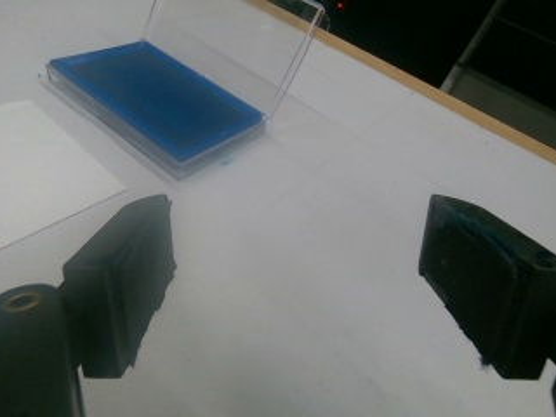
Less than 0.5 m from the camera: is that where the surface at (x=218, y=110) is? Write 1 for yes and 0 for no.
1

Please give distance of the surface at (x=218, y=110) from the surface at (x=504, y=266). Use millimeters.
Somewhere around 230 mm.

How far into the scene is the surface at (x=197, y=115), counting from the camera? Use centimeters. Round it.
Looks like 26 cm.

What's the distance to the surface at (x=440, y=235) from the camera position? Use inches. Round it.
Roughly 4 in.

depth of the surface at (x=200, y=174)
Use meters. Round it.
I'd say 0.24 m.

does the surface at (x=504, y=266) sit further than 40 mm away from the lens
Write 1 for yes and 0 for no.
1

